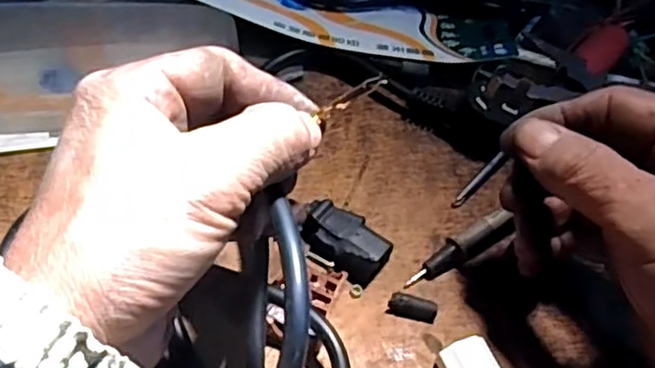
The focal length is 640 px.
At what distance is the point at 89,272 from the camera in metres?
0.17

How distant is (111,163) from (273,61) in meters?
0.21

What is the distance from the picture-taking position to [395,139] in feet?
1.22

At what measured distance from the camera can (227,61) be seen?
0.23m

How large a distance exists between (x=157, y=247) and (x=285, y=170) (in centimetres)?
4.8

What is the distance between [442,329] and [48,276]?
0.18 meters

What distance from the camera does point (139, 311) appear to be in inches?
7.11

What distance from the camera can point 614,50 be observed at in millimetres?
396

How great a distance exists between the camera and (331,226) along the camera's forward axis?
1.008ft

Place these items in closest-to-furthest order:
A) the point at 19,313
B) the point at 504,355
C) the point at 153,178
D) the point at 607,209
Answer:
the point at 19,313 → the point at 153,178 → the point at 607,209 → the point at 504,355

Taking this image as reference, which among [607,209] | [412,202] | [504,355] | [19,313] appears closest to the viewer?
[19,313]

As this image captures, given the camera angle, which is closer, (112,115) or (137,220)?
(137,220)

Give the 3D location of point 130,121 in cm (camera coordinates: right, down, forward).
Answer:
(-6.3, -2.0, 20.1)

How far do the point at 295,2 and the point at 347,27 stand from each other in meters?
0.04

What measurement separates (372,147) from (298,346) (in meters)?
0.19

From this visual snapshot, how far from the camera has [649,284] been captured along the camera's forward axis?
8.51 inches

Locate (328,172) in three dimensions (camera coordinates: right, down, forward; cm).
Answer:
(0.0, -0.6, 34.9)

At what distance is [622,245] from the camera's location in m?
0.22

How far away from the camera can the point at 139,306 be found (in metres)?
0.18

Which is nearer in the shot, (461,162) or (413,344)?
(413,344)

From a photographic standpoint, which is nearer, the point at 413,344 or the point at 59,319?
the point at 59,319

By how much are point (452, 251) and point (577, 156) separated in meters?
0.09

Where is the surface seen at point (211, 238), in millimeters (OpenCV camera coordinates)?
(-34, 15, 185)
